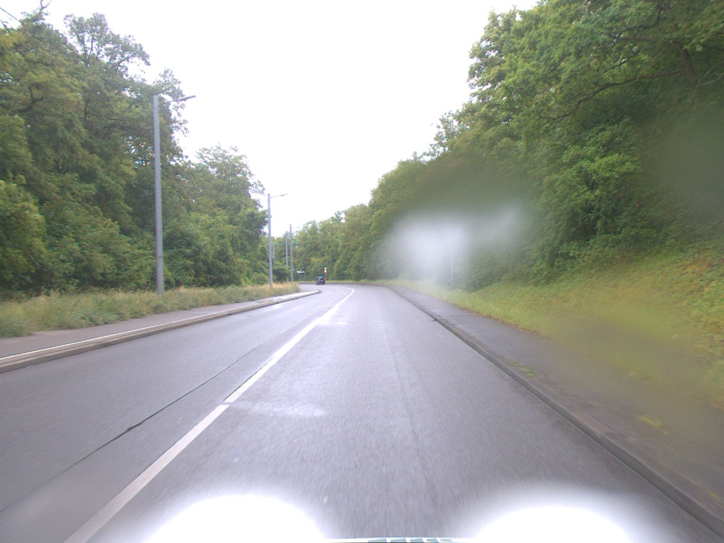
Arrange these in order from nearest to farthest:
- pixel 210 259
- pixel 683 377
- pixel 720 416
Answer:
pixel 720 416 → pixel 683 377 → pixel 210 259

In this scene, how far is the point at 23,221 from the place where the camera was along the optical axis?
25.1 metres

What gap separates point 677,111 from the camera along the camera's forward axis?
24.3m

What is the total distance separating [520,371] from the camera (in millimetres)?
10214

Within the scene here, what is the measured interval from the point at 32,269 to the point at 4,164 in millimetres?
4145

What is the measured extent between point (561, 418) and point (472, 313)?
15481 millimetres

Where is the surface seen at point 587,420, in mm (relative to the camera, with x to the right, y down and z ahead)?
(2195, 1381, 7050)

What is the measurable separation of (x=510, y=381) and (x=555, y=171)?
59.4 ft

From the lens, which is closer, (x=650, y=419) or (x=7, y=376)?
(x=650, y=419)

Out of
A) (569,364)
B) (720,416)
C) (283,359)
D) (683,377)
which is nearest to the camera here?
(720,416)

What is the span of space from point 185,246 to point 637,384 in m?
39.4

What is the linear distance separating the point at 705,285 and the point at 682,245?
207 inches

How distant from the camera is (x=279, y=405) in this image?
8.45 m

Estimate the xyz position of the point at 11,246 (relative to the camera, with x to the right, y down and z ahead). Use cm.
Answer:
(-1186, -81, 2523)

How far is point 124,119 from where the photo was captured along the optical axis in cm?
4478

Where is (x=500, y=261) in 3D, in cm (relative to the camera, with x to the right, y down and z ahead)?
(750, -52, 3931)

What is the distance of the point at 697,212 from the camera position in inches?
842

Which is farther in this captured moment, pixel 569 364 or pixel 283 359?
pixel 283 359

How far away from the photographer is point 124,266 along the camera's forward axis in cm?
3673

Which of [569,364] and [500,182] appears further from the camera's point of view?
[500,182]

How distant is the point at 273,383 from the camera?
33.5 feet

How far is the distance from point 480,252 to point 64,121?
77.7 feet

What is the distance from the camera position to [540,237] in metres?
29.7
